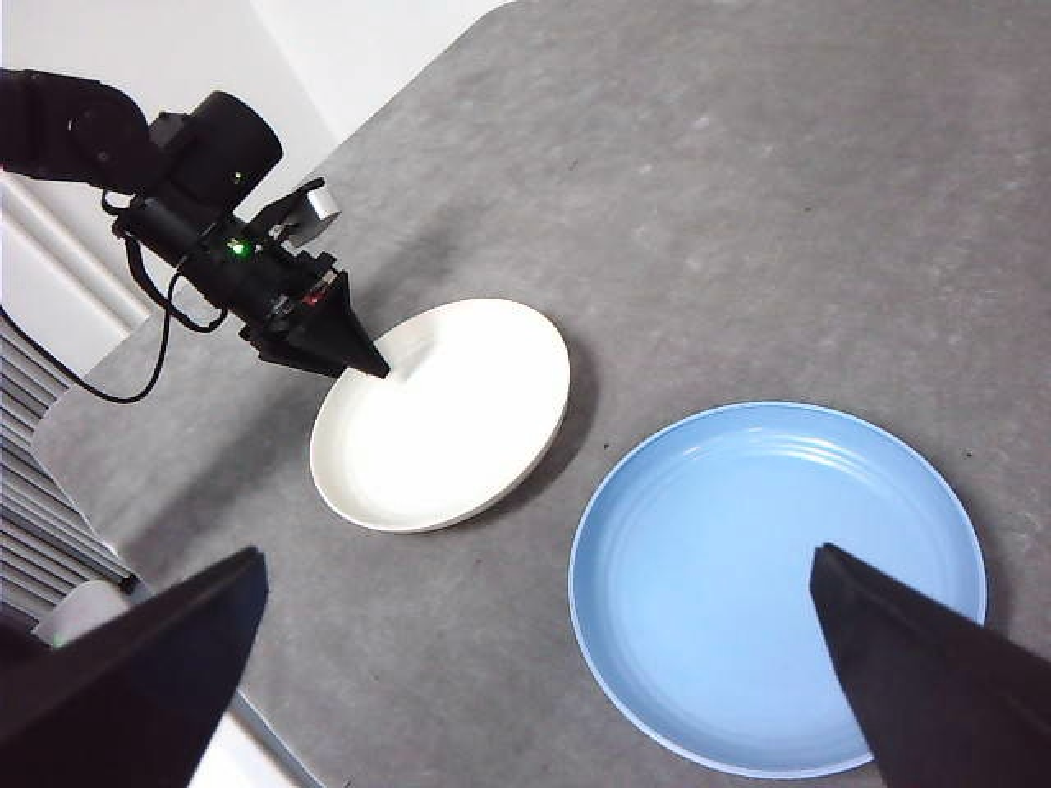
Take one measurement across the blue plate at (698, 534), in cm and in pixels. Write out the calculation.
Actual size ≈ 19.4 cm
Opposite edges: (646, 731), (887, 434)
Size in the image = √((887 − 646)² + (731 − 434)²) = 382 px
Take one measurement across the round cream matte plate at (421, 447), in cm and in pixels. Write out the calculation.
Actual size ≈ 19.7 cm
Opposite edges: (340, 514), (546, 318)
Size in the image = √((546 − 340)² + (514 − 318)²) = 284 px
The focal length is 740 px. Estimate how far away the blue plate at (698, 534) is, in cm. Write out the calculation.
Depth = focal length × actual size / size in the image = 740 × 19.4 / 382 = 37.6 cm
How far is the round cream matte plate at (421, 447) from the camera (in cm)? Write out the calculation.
Depth = focal length × actual size / size in the image = 740 × 19.7 / 284 = 51.3 cm
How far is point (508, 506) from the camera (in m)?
0.476
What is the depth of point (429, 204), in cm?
72.8
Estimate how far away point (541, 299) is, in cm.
58.9
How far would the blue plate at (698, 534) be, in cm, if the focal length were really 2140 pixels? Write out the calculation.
Depth = focal length × actual size / size in the image = 2140 × 19.4 / 382 = 108.7 cm
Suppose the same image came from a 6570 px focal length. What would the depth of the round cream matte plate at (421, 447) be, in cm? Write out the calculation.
Depth = focal length × actual size / size in the image = 6570 × 19.7 / 284 = 455.7 cm
